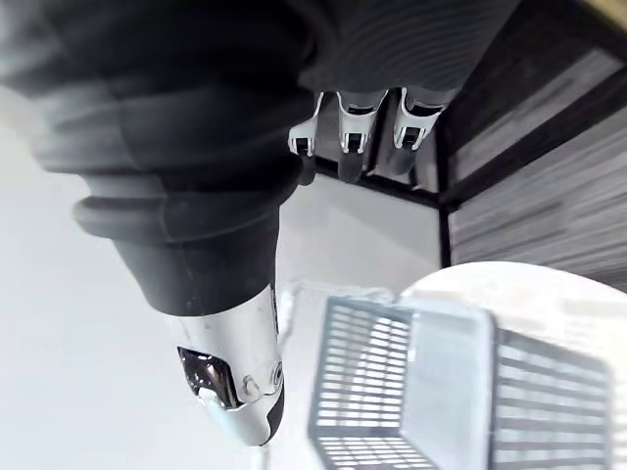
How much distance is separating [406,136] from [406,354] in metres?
0.537

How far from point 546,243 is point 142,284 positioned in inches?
38.18

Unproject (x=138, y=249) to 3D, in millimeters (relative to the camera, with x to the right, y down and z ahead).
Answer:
(-35, 1, 61)

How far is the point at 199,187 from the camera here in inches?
2.17

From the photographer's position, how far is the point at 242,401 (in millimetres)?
90

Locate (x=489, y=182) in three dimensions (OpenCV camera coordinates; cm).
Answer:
(59.6, -20.5, 95.4)

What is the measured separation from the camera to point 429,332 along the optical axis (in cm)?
53.5

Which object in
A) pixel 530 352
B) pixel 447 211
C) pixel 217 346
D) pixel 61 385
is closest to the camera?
pixel 217 346

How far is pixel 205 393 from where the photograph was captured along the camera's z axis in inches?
3.39

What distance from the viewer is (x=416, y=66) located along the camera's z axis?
6.2 cm

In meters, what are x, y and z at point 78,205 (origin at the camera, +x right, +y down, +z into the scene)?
(-0.048, -0.008, 0.061)

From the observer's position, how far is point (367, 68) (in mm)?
64

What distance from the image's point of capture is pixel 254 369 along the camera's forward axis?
0.286 ft

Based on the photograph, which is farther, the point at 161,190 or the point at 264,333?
the point at 264,333

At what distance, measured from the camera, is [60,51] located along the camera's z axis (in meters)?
0.038

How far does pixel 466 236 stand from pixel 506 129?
355mm

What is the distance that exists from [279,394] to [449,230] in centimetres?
115.3

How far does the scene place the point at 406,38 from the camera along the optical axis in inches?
2.13

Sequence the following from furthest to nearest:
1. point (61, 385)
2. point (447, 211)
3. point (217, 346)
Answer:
1. point (447, 211)
2. point (61, 385)
3. point (217, 346)

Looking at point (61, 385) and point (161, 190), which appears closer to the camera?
point (161, 190)

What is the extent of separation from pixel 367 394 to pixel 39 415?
0.677 metres

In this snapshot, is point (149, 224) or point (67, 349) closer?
point (149, 224)

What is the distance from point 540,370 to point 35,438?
2.882ft
